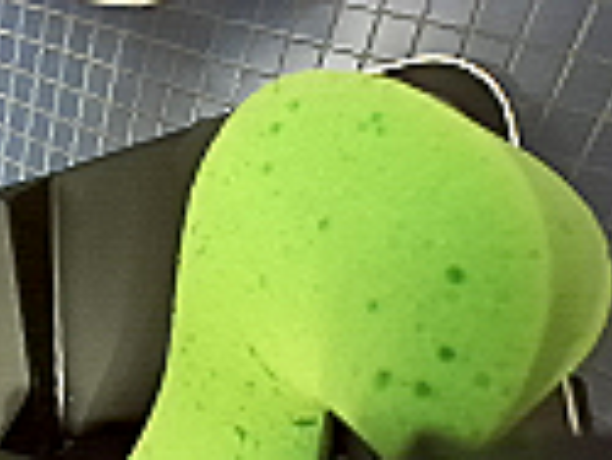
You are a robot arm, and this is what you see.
The spot at <56, 374> appears at a camera distance of 40.0 cm.
The distance between the camera and the dark small-tiled floor located at <41, 85> comes out to 71.3 cm.
Of the spot at <545, 31> and the spot at <154, 61>, the more remote from the camera is the spot at <154, 61>.
The depth at the spot at <100, 22> is 66.0 cm.
The spot at <134, 276> sits 38.2 cm from the camera.
